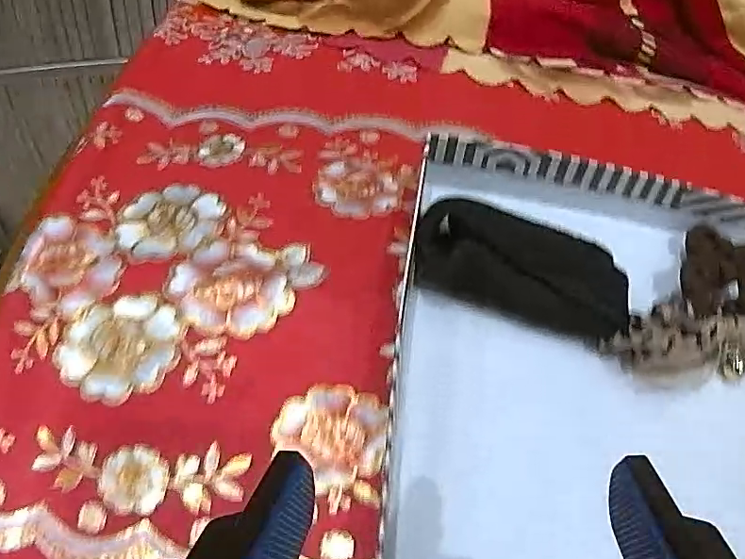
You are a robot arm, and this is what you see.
will need to grip the black pouch at 526,271, how wide is it
4.7 cm.

i need the depth for the black pouch at 526,271
26.3 cm.

The black pouch at 526,271 length?
10.5 cm.

